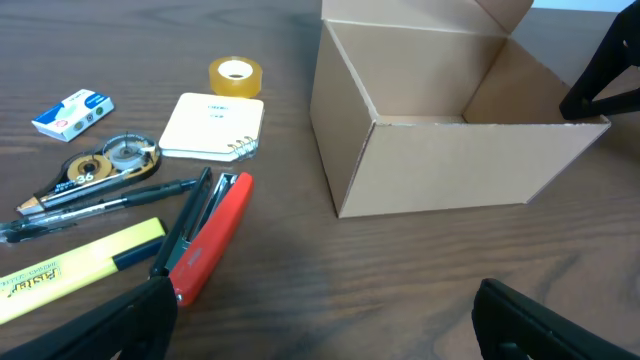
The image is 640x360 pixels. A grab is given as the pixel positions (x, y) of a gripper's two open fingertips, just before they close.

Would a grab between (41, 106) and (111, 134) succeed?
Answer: Yes

